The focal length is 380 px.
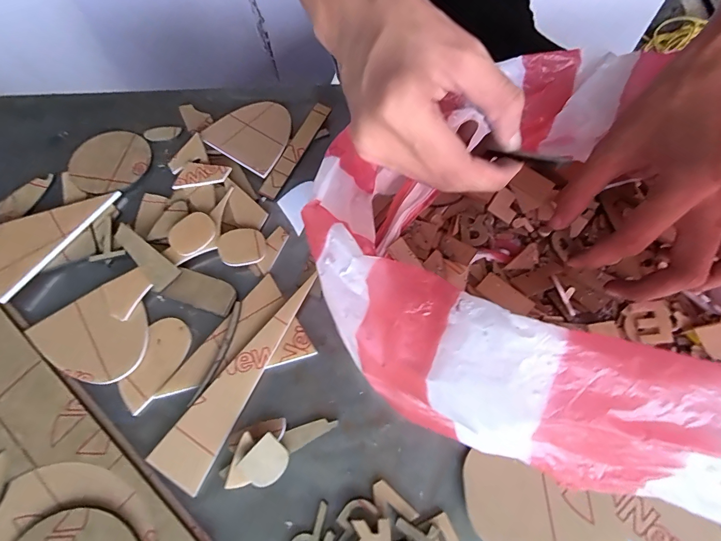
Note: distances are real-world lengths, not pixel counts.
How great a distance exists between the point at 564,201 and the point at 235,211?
25.5cm

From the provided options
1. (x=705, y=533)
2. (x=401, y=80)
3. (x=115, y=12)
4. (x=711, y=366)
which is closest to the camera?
(x=711, y=366)

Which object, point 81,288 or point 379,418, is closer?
point 379,418

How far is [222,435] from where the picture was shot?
26.4 centimetres

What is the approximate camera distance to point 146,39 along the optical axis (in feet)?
3.589

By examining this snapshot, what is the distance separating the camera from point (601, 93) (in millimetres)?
269

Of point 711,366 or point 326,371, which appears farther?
point 326,371

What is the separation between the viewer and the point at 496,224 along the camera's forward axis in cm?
30.5

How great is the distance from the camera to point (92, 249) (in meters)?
0.323

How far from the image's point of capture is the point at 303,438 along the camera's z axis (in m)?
0.260

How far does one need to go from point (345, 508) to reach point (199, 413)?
11.8 cm

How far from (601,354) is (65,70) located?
226.5cm

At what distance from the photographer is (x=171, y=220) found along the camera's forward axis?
0.318 meters

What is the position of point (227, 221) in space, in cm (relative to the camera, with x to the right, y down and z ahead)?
(-11.4, -4.2, 32.4)

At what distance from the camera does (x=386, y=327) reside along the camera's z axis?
7.01 inches

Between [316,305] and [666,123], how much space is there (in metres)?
0.250

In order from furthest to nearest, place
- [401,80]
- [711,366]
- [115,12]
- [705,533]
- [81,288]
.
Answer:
1. [115,12]
2. [81,288]
3. [705,533]
4. [401,80]
5. [711,366]

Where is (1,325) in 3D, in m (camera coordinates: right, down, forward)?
(-0.275, 0.042, 0.290)

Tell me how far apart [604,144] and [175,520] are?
14.38 inches

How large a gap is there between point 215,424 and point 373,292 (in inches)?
6.53

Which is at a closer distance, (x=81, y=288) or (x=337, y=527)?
(x=337, y=527)

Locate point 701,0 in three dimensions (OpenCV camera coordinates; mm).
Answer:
(1367, -1083, 1518)

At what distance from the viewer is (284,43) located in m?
1.092
